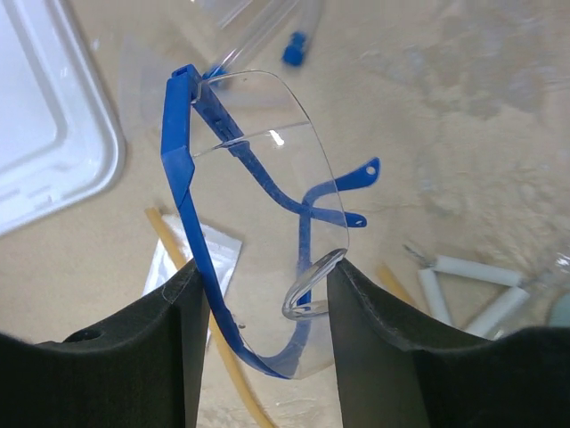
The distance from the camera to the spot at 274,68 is 25.5cm.
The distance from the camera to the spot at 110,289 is 29.3cm.
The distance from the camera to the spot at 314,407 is 28.9cm.
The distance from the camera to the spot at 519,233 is 25.4cm.
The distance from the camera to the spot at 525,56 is 23.9cm.
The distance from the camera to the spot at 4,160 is 27.2cm.
